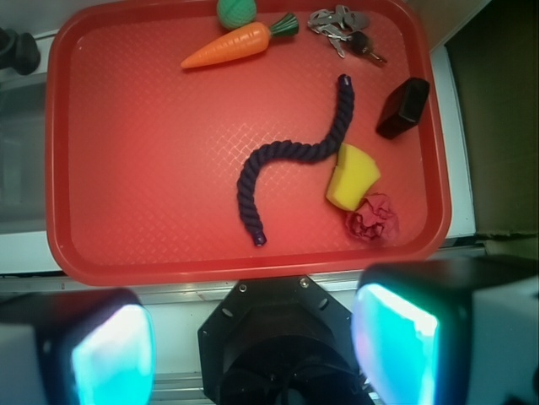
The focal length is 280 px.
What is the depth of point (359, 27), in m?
0.30
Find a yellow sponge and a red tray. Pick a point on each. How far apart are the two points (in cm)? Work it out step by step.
Yellow sponge: pixel (351, 177), depth ≈ 27.6 cm
Red tray: pixel (77, 153), depth ≈ 29.3 cm
Gap in the image plane ≈ 29.1 cm
Depth gap = 29.3 - 27.6 = 1.7 cm
Distance = √(gap in the image plane² + depth gap²) = √(29.1² + 1.7²) = 29.1 cm
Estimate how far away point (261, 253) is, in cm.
28.9
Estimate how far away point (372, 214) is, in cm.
27.1
